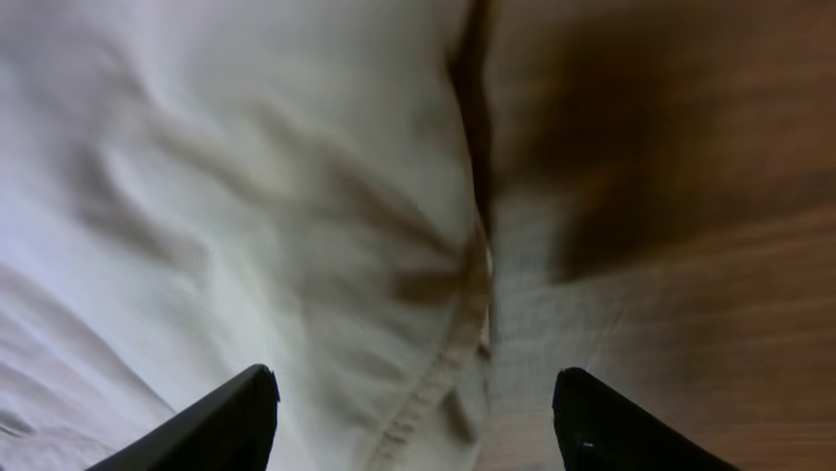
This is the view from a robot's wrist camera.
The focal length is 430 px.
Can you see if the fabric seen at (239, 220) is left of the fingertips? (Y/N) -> Y
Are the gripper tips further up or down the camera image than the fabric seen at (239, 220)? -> down
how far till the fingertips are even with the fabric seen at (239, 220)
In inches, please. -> 1.8in
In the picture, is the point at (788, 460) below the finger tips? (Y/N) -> Y
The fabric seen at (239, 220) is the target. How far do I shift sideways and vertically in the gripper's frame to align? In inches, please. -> left 2.1in, up 0.9in
